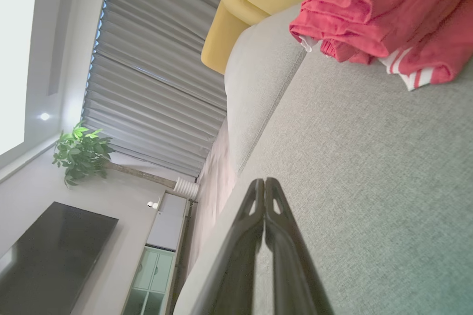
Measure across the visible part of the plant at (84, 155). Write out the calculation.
True size ≈ 65.8 cm
Opposite edges: (70, 132), (97, 176)
Size in pixels = √((97 − 70)² + (176 − 132)²) = 52 px
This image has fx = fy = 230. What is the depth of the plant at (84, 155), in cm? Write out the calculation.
Distance from the camera = focal length × true size ÷ size in pixels = 230 × 65.8 ÷ 52 = 291.0 cm
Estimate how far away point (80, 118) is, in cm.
337.5
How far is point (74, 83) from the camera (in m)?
3.142
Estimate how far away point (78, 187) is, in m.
2.822
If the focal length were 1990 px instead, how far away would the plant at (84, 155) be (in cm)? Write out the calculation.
Distance from the camera = focal length × true size ÷ size in pixels = 1990 × 65.8 ÷ 52 = 2518.1 cm
